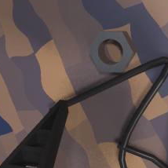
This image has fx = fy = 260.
Operator: At what distance from the camera does the surface at 47,96 appear? Roughly is fine.
Robot: 8 inches
Operator: How far back from the lens is the nut at pixel 101,56? Roughly is fine.
Robot: 7 inches
Operator: From the camera's point of view, which is nearer: the surface at 7,138 or the surface at 133,164?
Robot: the surface at 133,164
Operator: What's the distance from my viewpoint to the surface at 42,19? Roughly is fine.
Robot: 7 inches
Operator: Does the surface at 85,144 lie beyond 5 inches of the camera? True or false?
Robot: true
